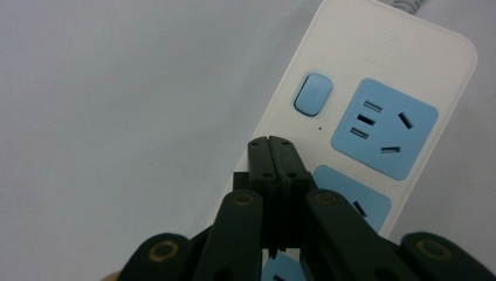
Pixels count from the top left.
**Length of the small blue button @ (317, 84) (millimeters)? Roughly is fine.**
approximately 19mm

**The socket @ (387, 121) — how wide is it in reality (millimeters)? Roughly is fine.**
approximately 34mm

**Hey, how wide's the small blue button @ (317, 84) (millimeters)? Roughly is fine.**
approximately 11mm

